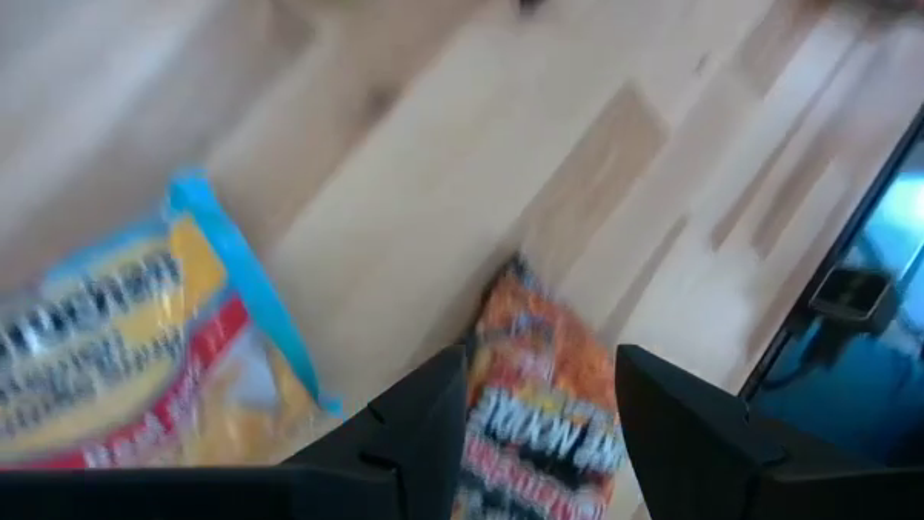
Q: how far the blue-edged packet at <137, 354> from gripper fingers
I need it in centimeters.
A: 15.4 centimetres
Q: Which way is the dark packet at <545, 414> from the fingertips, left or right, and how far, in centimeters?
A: right by 1.6 centimetres
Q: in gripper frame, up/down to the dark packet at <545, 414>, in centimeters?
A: down by 10.1 centimetres
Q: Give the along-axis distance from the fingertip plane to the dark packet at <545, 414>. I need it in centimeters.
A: 12.6 centimetres
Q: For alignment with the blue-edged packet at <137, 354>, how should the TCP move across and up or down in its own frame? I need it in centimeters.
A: left by 13.8 centimetres and down by 3.0 centimetres
